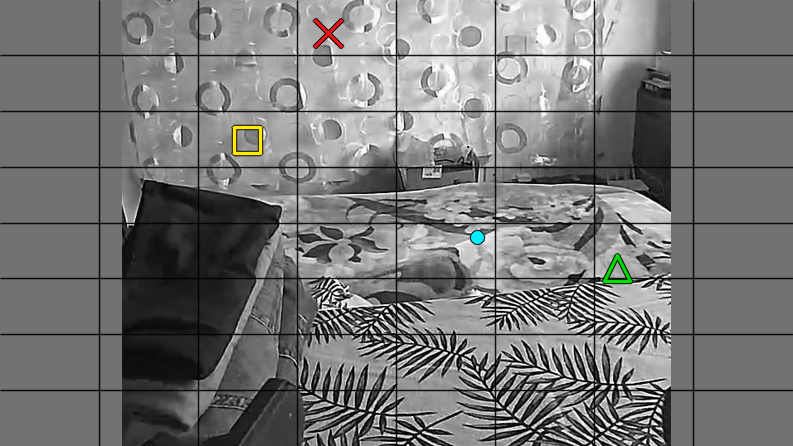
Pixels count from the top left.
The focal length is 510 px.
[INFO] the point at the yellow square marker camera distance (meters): 2.1
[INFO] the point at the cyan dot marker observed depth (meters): 1.2
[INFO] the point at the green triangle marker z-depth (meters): 1.0
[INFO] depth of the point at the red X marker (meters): 1.9
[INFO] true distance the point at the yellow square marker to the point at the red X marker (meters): 0.5
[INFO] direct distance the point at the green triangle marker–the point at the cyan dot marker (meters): 0.3
